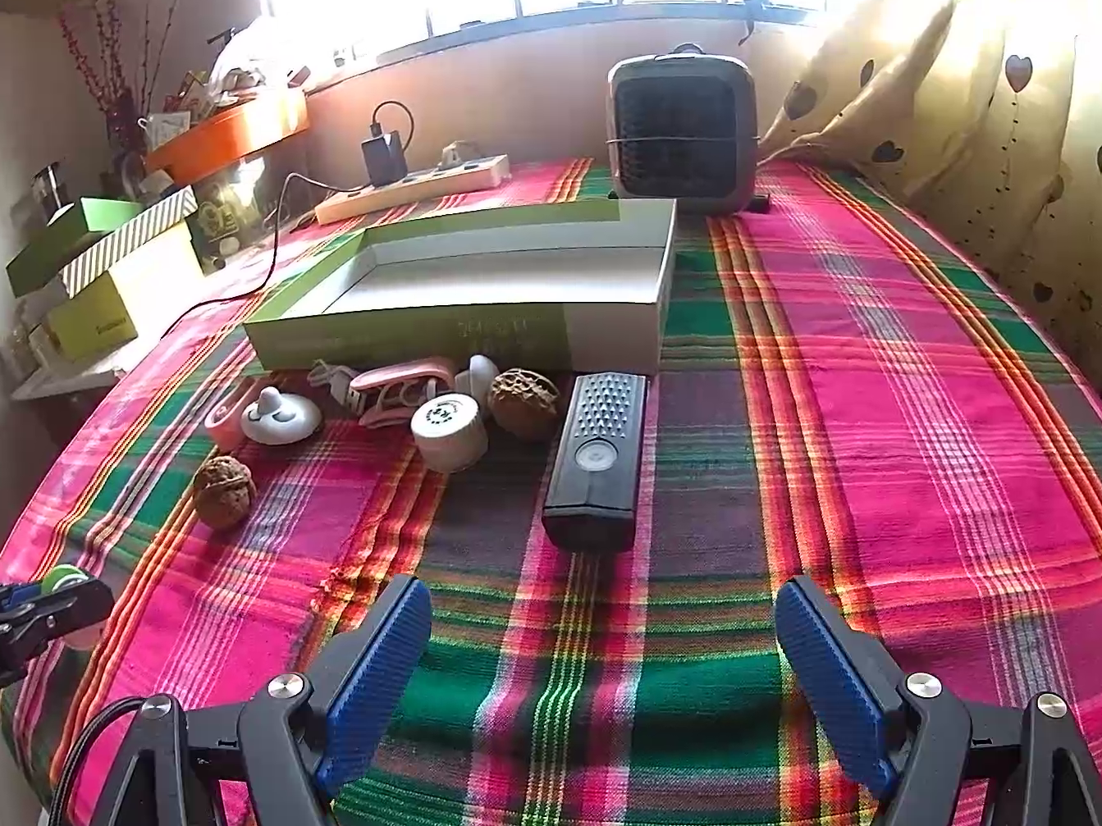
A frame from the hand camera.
On a mirror-reversed display of this view, which side of the small grey heater seen at <681, 132> would the white round cap seen at <447, 431> show up on, left or right?
A) left
B) right
Answer: B)
To move the view from the small grey heater seen at <681, 132> over to the white round cap seen at <447, 431>, should the camera pan right or left?
A) left
B) right
Answer: A)
With a gradient filter shading the upper part of the frame, which of the small grey heater seen at <681, 132> or the white round cap seen at <447, 431> receives heavier shading?
A) the white round cap
B) the small grey heater
Answer: B)
If the small grey heater seen at <681, 132> gets picked up only if it is not closer to the camera than the black remote seen at <599, 456>, does the small grey heater seen at <681, 132> get picked up?
A) yes
B) no
Answer: A)
